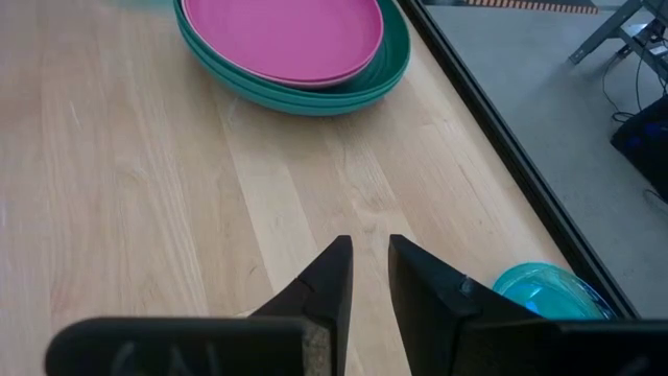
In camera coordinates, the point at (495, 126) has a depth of 0.404 m.
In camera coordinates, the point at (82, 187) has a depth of 0.265 m.
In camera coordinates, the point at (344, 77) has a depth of 0.313 m.
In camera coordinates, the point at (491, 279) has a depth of 0.324 m.
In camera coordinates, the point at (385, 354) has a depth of 0.268 m.
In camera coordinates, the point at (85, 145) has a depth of 0.281 m.
